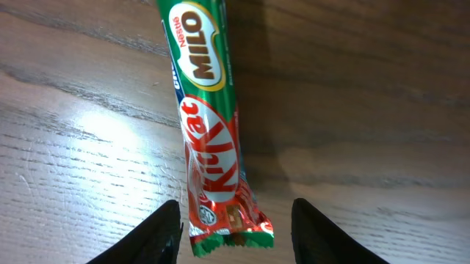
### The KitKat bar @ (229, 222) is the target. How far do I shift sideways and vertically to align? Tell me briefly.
Approximately 1 millimetre left and 3 millimetres down.

